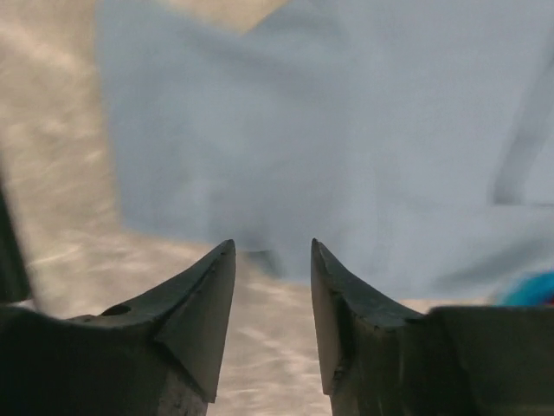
### What depth does the camera see the point at (107, 240) at? In cm, please. No need to be exact. Just the number.
22

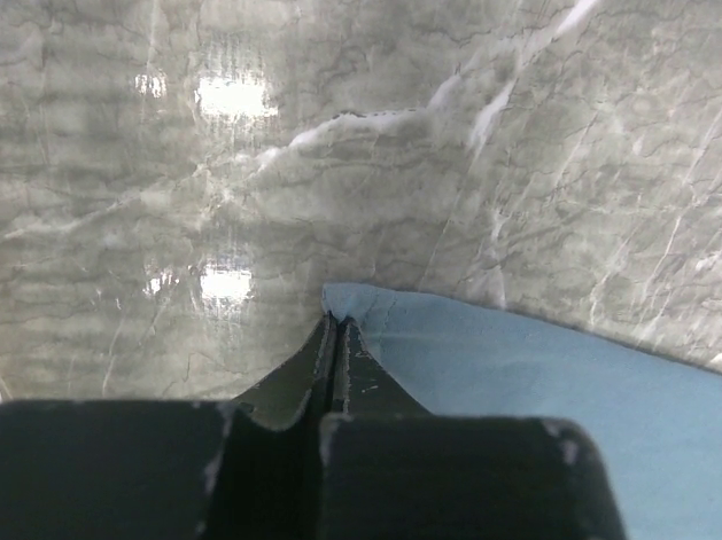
### What depth does the camera see the point at (385, 267) at? In cm, please. No need to be exact. Just the number.
15

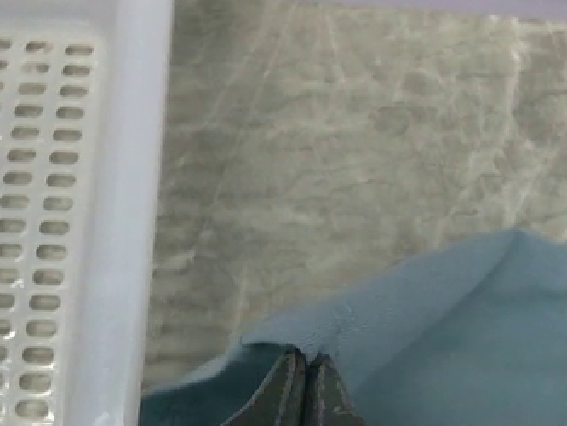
### What depth does the camera see the point at (320, 385) at? In cm, please. No need to be exact. Just the number.
12

